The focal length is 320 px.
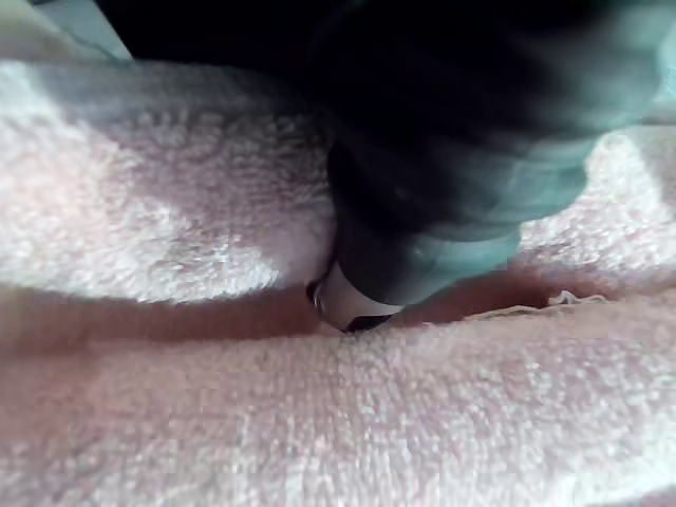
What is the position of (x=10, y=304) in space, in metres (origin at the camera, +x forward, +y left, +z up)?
(0.107, 0.115, -0.014)

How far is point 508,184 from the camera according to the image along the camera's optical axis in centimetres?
6.6

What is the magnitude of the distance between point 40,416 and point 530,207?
5.76 inches

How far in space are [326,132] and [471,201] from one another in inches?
1.84

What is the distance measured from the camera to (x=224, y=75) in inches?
3.55

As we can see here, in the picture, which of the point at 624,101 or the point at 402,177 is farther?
the point at 402,177

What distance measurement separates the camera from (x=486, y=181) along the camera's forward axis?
6.8cm

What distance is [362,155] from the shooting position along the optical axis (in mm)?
76

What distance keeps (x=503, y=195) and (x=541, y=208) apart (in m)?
0.011

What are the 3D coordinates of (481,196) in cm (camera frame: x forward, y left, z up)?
(7.1, -3.0, 1.5)

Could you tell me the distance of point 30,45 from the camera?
0.095 meters

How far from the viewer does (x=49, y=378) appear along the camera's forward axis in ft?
0.337

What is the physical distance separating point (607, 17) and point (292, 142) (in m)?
0.072

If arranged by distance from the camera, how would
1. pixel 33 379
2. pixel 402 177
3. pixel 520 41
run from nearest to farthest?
pixel 520 41, pixel 402 177, pixel 33 379

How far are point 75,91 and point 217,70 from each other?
5.0 centimetres

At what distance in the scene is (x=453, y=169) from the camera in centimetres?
6.9

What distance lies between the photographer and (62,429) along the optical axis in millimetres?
92

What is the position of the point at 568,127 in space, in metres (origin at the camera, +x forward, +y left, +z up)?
(0.053, -0.037, 0.023)

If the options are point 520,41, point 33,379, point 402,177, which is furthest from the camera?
point 33,379

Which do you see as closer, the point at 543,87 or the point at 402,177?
the point at 543,87

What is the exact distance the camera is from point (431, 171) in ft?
0.238

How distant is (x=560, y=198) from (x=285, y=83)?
7.9 cm
